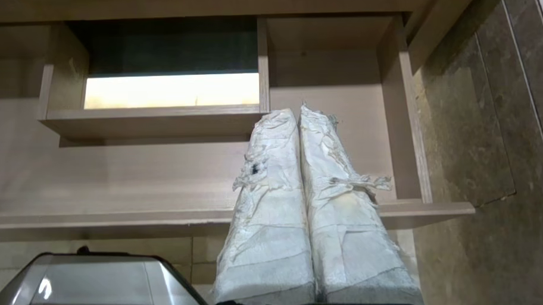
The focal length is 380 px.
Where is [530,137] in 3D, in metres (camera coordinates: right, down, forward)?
(0.381, -0.022, 0.565)

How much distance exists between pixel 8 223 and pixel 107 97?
347 mm

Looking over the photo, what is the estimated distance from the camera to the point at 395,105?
760mm

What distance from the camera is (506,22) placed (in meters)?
0.602

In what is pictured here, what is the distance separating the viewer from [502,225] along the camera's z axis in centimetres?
64.1

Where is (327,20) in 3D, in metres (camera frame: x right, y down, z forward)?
(0.108, -0.260, 0.749)

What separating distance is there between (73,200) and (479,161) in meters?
0.772

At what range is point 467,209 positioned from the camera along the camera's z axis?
0.570 m

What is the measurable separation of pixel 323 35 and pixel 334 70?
8.5cm

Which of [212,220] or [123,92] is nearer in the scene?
[212,220]

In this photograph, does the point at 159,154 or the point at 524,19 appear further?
the point at 159,154

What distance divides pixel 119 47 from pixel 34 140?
27.2 cm

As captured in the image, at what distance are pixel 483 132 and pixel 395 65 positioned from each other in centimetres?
20.3

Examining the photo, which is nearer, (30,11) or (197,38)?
(30,11)

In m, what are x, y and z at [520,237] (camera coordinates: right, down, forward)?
(0.386, 0.132, 0.601)

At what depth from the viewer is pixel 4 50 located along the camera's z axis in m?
0.794

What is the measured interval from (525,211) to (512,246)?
2.72 inches

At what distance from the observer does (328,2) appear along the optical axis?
2.159ft

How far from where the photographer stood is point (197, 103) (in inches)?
32.43

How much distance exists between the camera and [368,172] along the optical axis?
788 millimetres

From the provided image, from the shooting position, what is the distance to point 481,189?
69.2 cm
